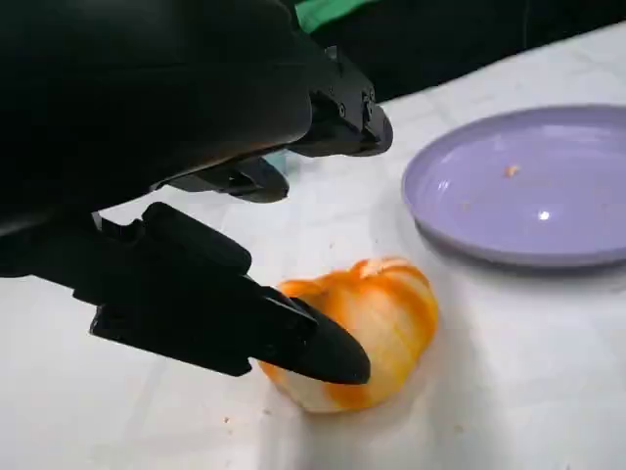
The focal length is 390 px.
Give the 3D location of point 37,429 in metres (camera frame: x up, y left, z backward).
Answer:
(-0.130, 0.188, -0.255)

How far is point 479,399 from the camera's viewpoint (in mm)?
182

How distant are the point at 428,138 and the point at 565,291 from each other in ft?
0.791

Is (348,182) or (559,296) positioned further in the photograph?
(348,182)

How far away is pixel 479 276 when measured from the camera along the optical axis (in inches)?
9.51

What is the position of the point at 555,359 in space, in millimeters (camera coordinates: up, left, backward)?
(-60, -115, -186)

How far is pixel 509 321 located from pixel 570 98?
0.300m

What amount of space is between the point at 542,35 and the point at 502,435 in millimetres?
802

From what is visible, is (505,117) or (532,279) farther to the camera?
(505,117)

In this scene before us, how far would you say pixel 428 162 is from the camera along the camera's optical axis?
0.329 metres

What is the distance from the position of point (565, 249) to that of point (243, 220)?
280 mm

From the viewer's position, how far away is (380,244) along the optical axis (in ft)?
0.976

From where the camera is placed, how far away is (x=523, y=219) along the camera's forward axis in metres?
0.265

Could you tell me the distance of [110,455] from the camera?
0.222 meters

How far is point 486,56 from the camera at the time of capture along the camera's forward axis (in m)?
0.747

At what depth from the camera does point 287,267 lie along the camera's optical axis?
309mm

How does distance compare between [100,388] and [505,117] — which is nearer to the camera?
[100,388]

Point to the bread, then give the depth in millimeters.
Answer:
(367, 328), 178 millimeters
